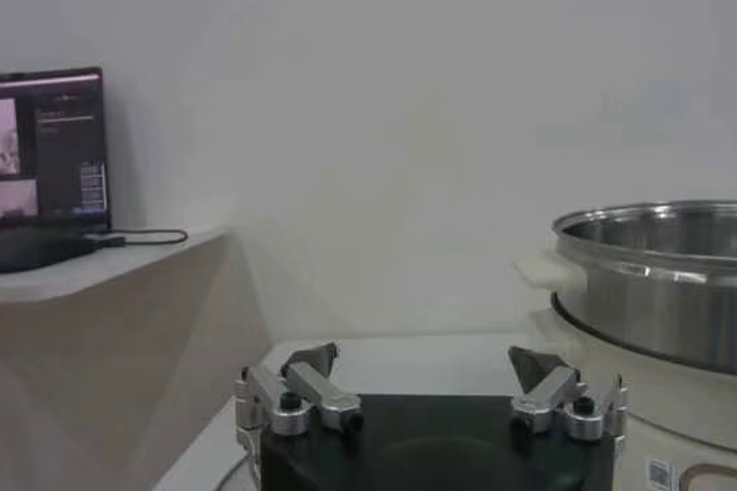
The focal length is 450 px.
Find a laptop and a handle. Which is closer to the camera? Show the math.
Laptop: pixel (41, 172), depth ≈ 73.5 cm
Handle: pixel (551, 273), depth ≈ 36.0 cm
Comparison: 36.0 < 73.5
Closer: handle
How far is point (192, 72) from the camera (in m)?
0.723
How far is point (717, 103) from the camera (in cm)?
62.2
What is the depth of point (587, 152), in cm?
67.0
